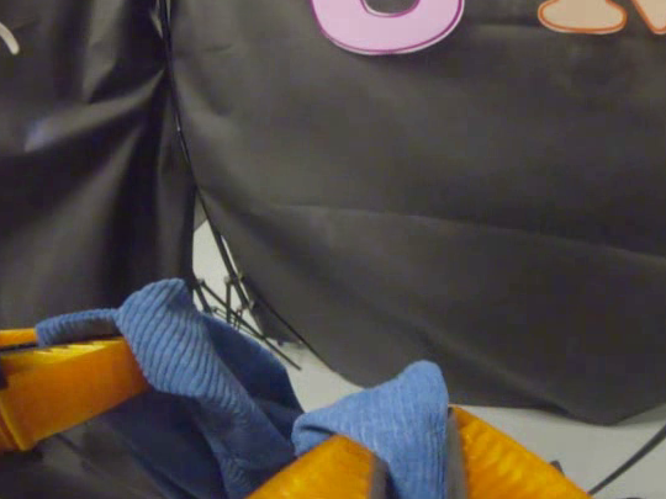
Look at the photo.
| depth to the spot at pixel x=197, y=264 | 1095 mm |
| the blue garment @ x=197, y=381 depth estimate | 134 mm |
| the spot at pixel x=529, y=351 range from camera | 746 mm |
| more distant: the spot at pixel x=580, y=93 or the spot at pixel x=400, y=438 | The spot at pixel x=580, y=93 |
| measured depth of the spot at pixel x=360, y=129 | 636 mm |
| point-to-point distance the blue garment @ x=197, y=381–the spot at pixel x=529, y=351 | 797 mm |
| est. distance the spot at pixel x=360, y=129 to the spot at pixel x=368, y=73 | 112 mm |
